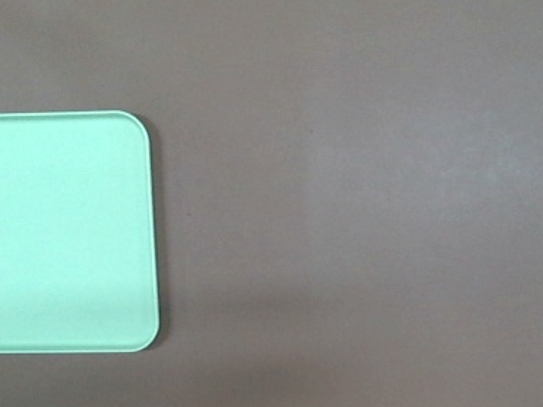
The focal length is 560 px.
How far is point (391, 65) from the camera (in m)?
0.60
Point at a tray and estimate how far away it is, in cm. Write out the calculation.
Pixel: (18, 219)
Edge pixels: (17, 114), (20, 352)
Apparent span = √((20 - 17)² + (352 - 114)²) = 238 px
True span ≈ 26.8 cm
Depth = focal length · true span / apparent span = 560 · 26.8 / 238 = 63.1 cm
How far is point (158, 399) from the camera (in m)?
0.65
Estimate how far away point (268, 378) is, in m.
0.65
